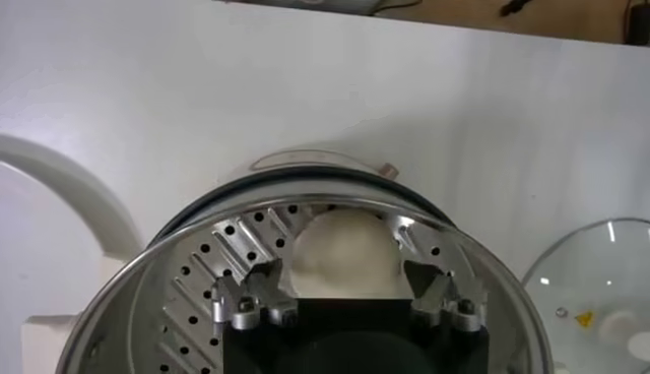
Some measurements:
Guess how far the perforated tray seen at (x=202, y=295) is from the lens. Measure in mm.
251 millimeters

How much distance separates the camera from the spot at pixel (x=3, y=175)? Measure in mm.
332 millimeters

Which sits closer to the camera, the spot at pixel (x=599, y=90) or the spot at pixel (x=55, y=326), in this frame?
the spot at pixel (x=55, y=326)

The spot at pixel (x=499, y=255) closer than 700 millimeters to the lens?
yes

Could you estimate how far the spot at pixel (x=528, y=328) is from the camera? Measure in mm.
195 millimeters

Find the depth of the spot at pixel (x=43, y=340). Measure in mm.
196 millimeters

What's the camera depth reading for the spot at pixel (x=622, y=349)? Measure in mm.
476 millimeters

